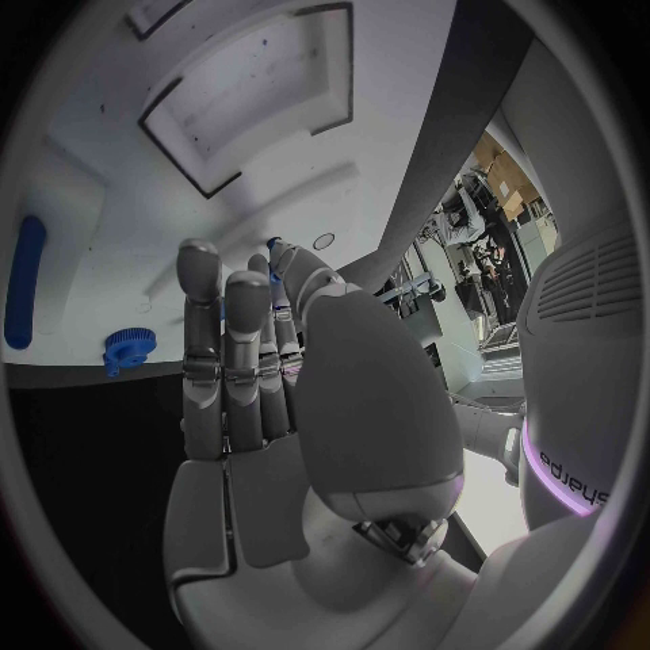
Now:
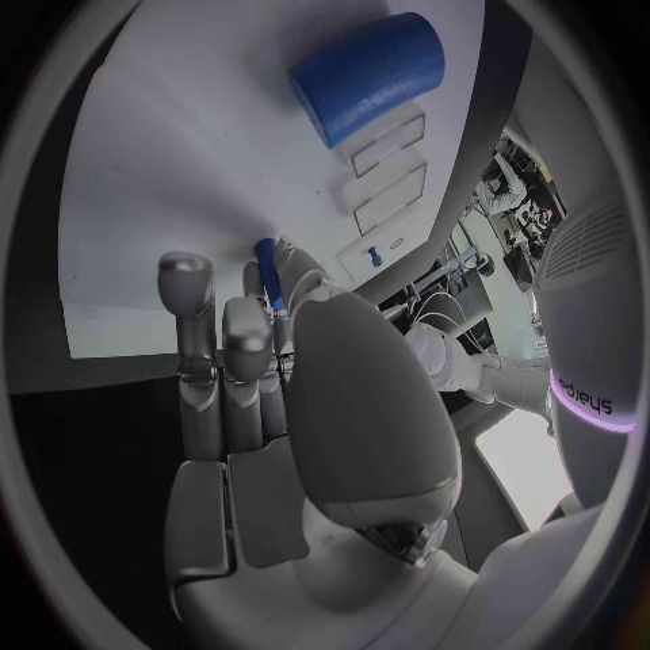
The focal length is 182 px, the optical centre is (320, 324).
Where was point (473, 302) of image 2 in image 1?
[423, 326]
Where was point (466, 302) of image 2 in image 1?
[416, 325]
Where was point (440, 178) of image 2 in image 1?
[401, 133]
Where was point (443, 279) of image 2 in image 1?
[395, 300]
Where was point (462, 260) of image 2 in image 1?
[415, 284]
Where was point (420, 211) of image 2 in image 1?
[363, 192]
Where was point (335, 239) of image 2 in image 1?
[183, 213]
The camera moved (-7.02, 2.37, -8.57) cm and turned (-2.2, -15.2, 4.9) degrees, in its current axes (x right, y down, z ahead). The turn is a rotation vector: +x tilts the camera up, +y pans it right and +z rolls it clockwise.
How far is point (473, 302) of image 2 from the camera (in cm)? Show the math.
In image 1: (423, 326)
Lens distortion: too large to triangulate
Depth by eye ≈ 126.4 cm
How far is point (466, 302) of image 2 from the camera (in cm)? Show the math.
In image 1: (416, 325)
Lens distortion: too large to triangulate
Depth by eye ≈ 130.1 cm
